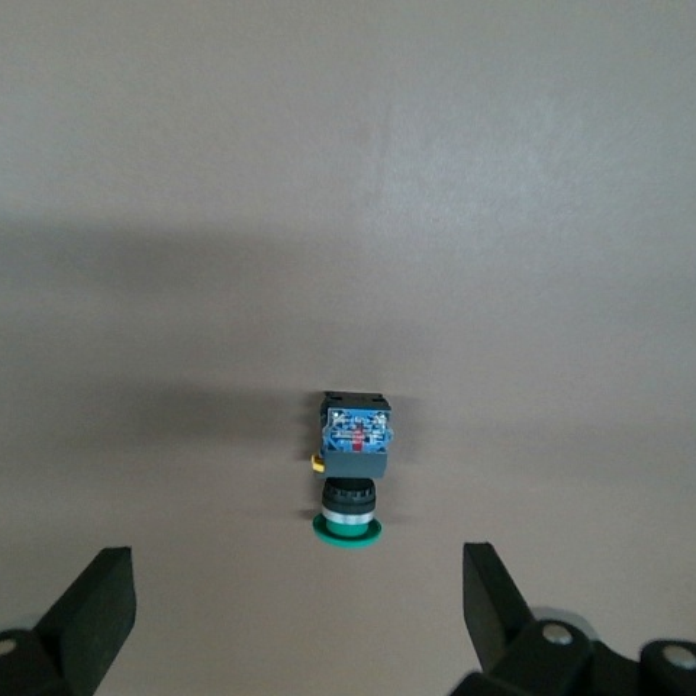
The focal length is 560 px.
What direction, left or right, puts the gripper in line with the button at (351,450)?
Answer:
Should be right.
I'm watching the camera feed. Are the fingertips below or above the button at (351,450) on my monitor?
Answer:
The fingertips appear below the button at (351,450) in the photo.
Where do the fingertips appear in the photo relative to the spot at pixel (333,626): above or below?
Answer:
In the photo, the fingertips are above the spot at pixel (333,626).
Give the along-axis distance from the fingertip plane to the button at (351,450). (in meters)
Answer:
0.121 m or so.
